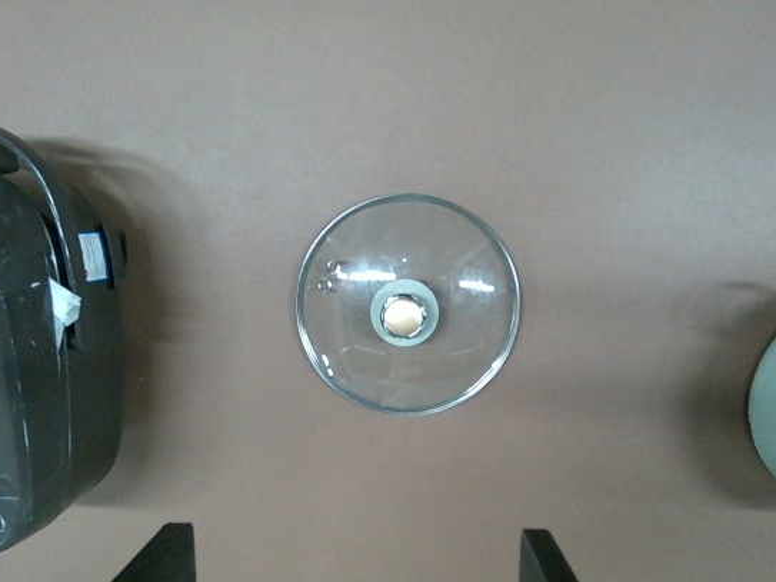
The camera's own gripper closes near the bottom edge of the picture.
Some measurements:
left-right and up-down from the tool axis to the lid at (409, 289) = Right: 26 millimeters, up: 88 millimeters.
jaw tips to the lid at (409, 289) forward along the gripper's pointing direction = 411 millimeters.
